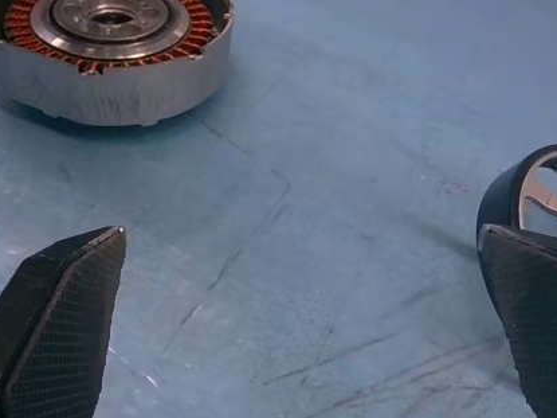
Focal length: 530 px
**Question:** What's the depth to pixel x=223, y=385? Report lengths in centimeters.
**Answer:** About 14.8 cm from the camera.

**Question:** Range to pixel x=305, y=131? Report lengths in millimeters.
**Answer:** 226 mm from the camera.

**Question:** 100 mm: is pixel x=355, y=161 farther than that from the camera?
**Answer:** Yes.

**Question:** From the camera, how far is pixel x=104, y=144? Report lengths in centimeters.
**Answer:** About 19.7 cm from the camera.

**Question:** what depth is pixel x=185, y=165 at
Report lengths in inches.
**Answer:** The camera is 7.8 in from pixel x=185, y=165.

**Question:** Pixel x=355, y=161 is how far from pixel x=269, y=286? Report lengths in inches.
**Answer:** About 2.9 in.

